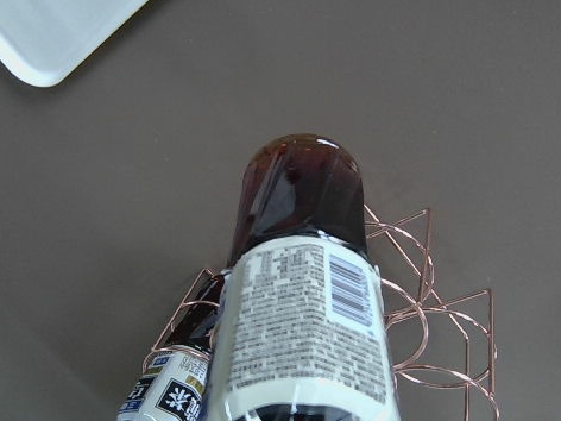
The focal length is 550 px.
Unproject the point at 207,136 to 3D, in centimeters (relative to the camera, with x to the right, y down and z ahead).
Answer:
(-6.2, -6.2, 46.1)

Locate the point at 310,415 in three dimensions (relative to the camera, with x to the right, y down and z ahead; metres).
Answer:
(0.008, 0.056, 0.148)

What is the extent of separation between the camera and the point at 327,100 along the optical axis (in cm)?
42.7

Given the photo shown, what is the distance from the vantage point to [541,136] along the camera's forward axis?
0.411m

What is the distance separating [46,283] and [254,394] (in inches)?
19.74

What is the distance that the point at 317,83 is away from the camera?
1.384ft

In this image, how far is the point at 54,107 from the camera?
0.476 m

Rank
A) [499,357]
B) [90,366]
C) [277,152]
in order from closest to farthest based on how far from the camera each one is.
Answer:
[277,152], [499,357], [90,366]

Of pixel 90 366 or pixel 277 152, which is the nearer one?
pixel 277 152

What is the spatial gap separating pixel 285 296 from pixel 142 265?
1.289 feet

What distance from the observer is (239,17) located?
40.7cm

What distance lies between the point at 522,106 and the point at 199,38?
0.792ft

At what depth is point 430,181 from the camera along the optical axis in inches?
17.51

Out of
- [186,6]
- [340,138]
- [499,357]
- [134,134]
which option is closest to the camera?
[186,6]

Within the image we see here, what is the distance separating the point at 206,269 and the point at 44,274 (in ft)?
0.622

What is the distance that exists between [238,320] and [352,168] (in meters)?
0.114

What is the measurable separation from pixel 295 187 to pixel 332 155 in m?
0.033

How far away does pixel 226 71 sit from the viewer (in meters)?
0.430

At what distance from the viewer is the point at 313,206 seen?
0.231m

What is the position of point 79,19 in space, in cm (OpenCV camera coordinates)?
(-15.9, -15.0, 43.0)

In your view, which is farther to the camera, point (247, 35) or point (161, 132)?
point (161, 132)

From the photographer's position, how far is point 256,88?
433 millimetres

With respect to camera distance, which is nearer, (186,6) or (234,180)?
(186,6)
